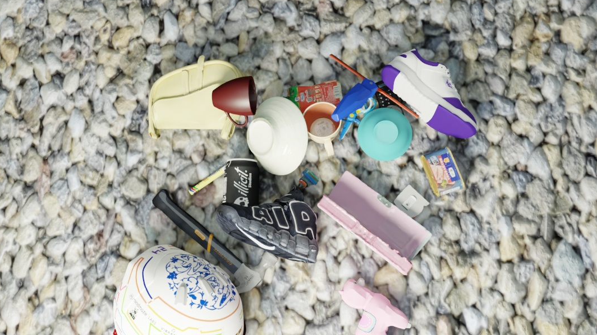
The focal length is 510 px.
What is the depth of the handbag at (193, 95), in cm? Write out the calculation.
Opposite edges: (148, 126), (234, 126)
Real size parallel to the image plane ≈ 20.4 cm
Size in pixels = 234 − 148 = 86 px
Distance = focal length × real size ÷ size in pixels = 510 × 20.4 ÷ 86 = 121.0 cm
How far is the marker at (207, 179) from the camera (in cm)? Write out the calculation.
Opposite edges: (188, 192), (225, 168)
Real size parallel to the image plane ≈ 10.4 cm
Size in pixels = √((225 − 188)² + (192 − 168)²) = 44 px
Distance = focal length × real size ÷ size in pixels = 510 × 10.4 ÷ 44 = 120.5 cm
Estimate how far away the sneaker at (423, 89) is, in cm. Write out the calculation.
Opposite edges: (395, 56), (474, 133)
Real size parallel to the image plane ≈ 24.8 cm
Size in pixels = √((474 − 395)² + (133 − 56)²) = 110 px
Distance = focal length × real size ÷ size in pixels = 510 × 24.8 ÷ 110 = 115.0 cm
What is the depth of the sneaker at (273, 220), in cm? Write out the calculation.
Opposite edges: (216, 219), (316, 219)
Real size parallel to the image plane ≈ 21.2 cm
Size in pixels = 316 − 216 = 100 px
Distance = focal length × real size ÷ size in pixels = 510 × 21.2 ÷ 100 = 108.1 cm
